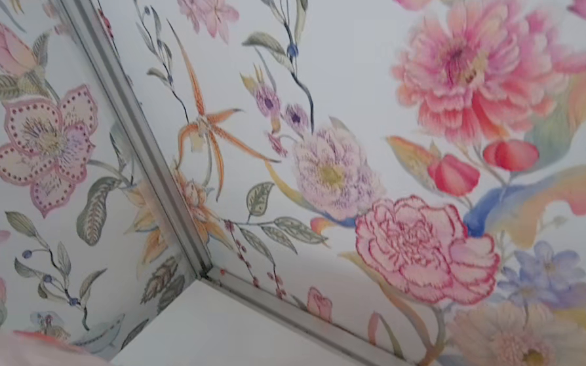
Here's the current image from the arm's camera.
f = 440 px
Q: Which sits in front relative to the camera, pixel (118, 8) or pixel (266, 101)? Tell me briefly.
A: Pixel (266, 101) is nearer.
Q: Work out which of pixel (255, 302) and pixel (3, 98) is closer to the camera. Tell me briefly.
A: I'd say pixel (3, 98).
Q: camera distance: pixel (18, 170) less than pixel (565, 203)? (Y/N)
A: N
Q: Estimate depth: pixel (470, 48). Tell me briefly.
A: Somewhere near 32.3 cm.
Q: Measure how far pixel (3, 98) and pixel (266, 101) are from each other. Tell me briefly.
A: Roughly 35.4 cm in a straight line.
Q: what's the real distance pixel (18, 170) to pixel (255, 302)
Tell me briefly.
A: My estimate is 38.6 cm.
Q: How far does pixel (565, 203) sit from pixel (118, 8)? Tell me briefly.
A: About 53.5 cm, straight-line.
